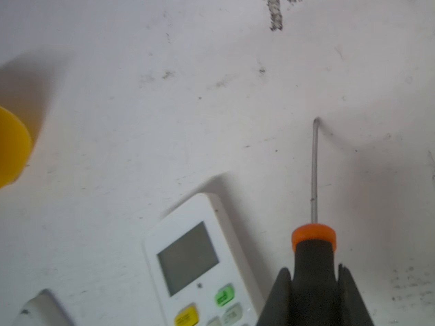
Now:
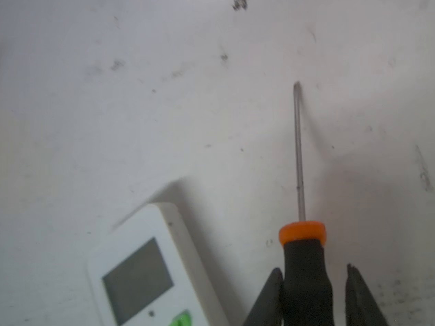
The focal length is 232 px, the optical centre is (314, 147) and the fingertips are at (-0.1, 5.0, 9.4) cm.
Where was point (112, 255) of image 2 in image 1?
[167, 235]
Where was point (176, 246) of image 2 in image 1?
[222, 229]
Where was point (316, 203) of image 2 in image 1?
[339, 199]
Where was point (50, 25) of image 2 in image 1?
[110, 39]
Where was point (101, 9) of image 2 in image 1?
[155, 26]
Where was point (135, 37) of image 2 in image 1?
[184, 51]
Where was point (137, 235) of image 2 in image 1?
[188, 219]
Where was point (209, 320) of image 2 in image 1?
[249, 292]
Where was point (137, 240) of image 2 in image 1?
[189, 223]
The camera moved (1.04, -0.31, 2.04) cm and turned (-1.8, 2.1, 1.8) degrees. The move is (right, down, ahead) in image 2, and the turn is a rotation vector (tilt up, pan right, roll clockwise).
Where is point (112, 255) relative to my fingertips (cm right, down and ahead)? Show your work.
In image 1: (167, 235)
Lens distortion: small
Corrected for the turn = (167, 235) rotated by (1.8, -2.1, -1.8) degrees = (159, 233)
Parallax in x = 159 - 112 = 47 px
Pixels from centre = 159 - 314 = -155 px
Depth = (focal length · move right - pixels from centre · move ahead) / parallax = (232 · 1.04 - (-155) · 2.04) / 47 = (241.28 - (-316.2)) / 47 = 557.48 / 47 = 11.9 cm
Right of the camera ≈ -10.4 cm
Down from the camera ≈ 5.2 cm
From the fingertips = (right, down, depth) - fingertips = (-10.4, 5.2, 11.9) - (-0.1, 5.0, 9.4) = (-10.3, 0.2, 2.5) cm
Between the fingers? no
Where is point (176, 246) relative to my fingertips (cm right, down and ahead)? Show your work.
In image 1: (222, 229)
Lens distortion: small
Corrected for the turn = (222, 229) rotated by (1.8, -2.1, -1.8) degrees = (216, 225)
Parallax in x = 216 - 176 = 40 px
Pixels from centre = 216 - 314 = -98 px
Depth = (focal length · move right - pixels from centre · move ahead) / parallax = (232 · 1.04 - (-98) · 2.04) / 40 = (241.28 - (-199.92)) / 40 = 441.2 / 40 = 11.0 cm
Right of the camera ≈ -6.6 cm
Down from the camera ≈ 4.4 cm
From the fingertips = (right, down, depth) - fingertips = (-6.6, 4.4, 11.0) - (-0.1, 5.0, 9.4) = (-6.5, -0.6, 1.6) cm
Between the fingers? no
